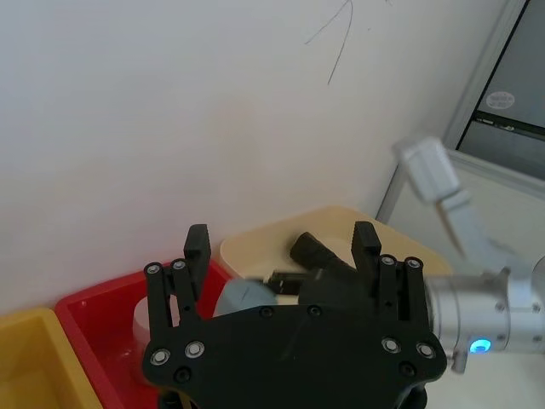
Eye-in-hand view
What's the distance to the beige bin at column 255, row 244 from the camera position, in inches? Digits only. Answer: 21.3
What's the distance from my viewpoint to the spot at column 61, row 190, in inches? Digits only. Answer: 11.1
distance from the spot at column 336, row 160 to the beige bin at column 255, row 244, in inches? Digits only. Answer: 8.3
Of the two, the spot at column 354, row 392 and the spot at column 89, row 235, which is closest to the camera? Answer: spot at column 354, row 392
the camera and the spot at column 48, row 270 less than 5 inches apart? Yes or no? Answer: no
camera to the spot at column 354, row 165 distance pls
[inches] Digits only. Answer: 25.8
